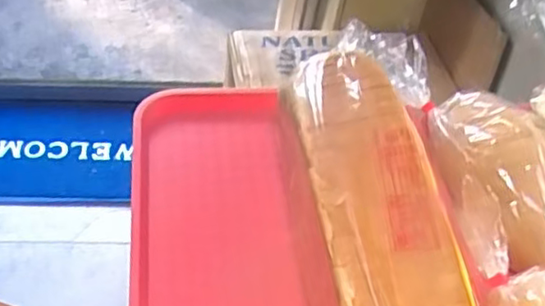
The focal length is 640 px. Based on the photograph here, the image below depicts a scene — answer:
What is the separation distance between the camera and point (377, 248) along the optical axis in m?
0.48

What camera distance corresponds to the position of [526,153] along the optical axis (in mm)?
593

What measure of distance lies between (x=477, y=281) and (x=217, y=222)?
9.38 inches

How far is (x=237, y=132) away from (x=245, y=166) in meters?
0.04

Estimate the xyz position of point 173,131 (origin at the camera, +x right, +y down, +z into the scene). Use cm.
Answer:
(-10.7, -2.3, 67.8)

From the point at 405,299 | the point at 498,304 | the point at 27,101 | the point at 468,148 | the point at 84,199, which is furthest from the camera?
the point at 27,101

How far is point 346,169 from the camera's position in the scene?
529 millimetres

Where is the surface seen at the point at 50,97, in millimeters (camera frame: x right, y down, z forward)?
(-611, -155, 1703)

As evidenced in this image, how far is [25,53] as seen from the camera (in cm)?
186.2

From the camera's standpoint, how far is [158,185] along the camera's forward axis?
0.64 m

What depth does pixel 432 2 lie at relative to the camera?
4.439 feet

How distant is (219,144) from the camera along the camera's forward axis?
670 millimetres

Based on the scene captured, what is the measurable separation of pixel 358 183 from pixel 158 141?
24.2 cm

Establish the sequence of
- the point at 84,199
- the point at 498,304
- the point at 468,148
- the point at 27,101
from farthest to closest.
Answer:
1. the point at 27,101
2. the point at 84,199
3. the point at 468,148
4. the point at 498,304

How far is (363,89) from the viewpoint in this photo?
0.59 meters

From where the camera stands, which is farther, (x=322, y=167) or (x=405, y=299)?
(x=322, y=167)

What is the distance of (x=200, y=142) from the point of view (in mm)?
670

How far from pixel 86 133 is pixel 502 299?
4.265 feet

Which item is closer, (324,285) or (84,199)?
(324,285)

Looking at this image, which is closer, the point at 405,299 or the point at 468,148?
the point at 405,299

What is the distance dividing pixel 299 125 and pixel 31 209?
1.10m

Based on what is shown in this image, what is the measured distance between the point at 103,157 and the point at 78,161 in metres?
0.06

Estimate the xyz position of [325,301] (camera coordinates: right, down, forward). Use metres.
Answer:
(0.042, 0.123, 0.530)
